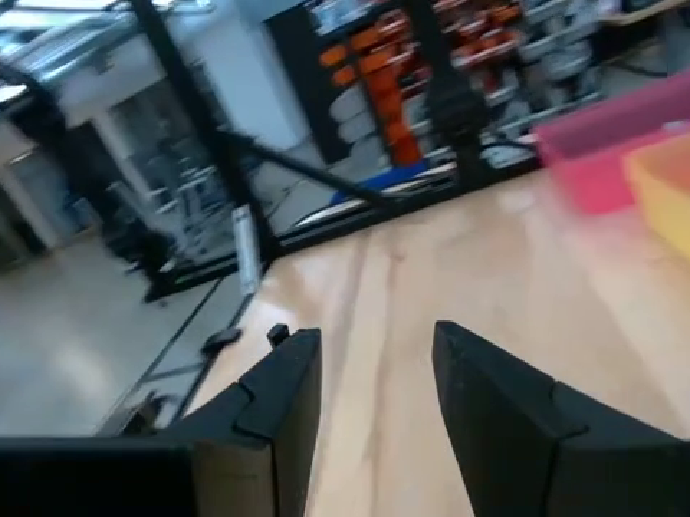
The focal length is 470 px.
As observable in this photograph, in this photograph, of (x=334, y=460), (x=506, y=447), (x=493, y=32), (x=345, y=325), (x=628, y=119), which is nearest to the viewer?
(x=506, y=447)

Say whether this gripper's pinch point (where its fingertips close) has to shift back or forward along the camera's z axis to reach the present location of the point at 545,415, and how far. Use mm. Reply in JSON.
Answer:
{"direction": "back", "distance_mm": 46}

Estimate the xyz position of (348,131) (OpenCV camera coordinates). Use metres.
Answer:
(0.018, -0.781, 2.867)

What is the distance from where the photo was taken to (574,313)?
386mm

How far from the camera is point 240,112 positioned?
499.6 centimetres

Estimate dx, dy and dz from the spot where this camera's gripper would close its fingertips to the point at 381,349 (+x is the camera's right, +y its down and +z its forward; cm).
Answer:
(2.8, 6.9, 34.4)

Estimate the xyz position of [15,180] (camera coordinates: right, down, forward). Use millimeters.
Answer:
(-3140, -744, 4285)

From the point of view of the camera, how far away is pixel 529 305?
0.42 m

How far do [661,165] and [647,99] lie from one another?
22.5 centimetres

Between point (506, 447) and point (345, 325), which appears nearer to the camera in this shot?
point (506, 447)

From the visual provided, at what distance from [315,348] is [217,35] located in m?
5.33

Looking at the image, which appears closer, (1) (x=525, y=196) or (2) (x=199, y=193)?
(1) (x=525, y=196)

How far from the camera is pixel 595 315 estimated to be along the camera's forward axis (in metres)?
0.37

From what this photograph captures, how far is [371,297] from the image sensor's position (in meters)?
0.55

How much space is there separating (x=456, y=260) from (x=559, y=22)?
199.0cm

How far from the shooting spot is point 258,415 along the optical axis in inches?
2.47

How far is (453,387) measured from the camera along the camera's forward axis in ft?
0.30

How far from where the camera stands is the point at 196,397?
1.686 ft

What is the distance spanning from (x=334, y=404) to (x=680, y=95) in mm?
583

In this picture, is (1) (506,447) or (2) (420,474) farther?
(2) (420,474)

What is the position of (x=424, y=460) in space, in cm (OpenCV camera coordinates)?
(5.4, 13.8, 31.7)

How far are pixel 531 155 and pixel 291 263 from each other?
0.40 metres

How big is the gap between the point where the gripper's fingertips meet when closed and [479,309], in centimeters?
35.8

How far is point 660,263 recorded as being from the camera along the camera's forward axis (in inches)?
15.67

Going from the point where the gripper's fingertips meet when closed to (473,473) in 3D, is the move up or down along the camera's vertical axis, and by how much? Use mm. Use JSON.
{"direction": "down", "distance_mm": 19}

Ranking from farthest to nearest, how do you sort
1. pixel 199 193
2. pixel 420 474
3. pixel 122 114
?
pixel 122 114
pixel 199 193
pixel 420 474

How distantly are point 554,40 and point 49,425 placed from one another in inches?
122.69
